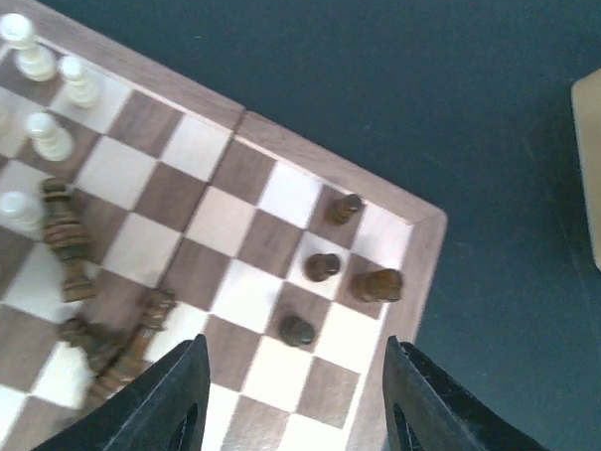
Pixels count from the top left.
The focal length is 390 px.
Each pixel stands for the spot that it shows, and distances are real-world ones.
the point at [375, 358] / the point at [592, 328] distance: 0.201 m
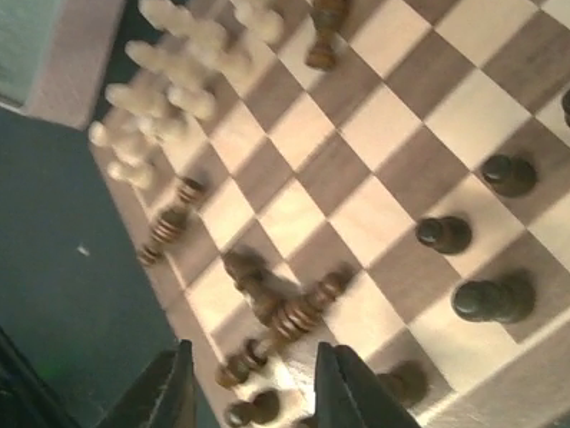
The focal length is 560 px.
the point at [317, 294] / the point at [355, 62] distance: 0.109 m
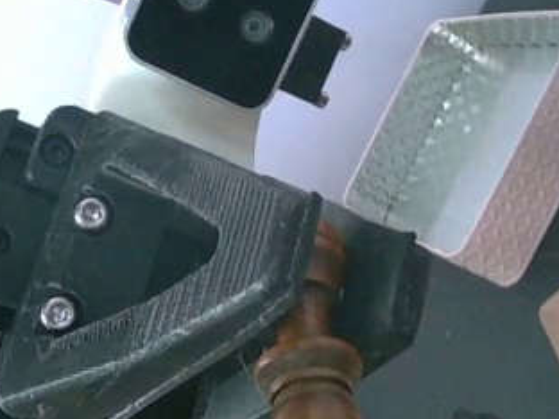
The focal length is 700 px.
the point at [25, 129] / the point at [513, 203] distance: 0.342 m
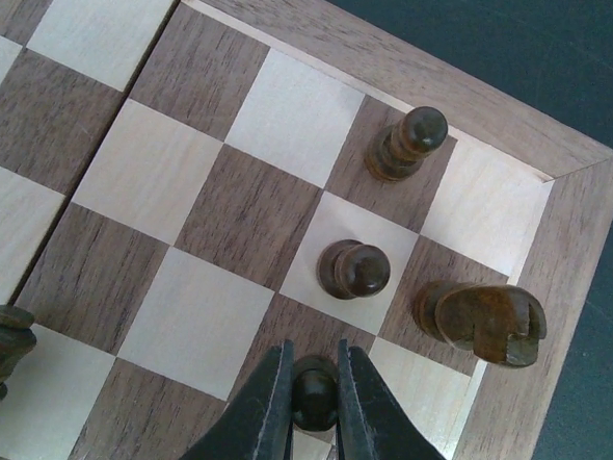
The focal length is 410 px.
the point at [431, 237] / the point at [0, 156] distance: 0.116 m
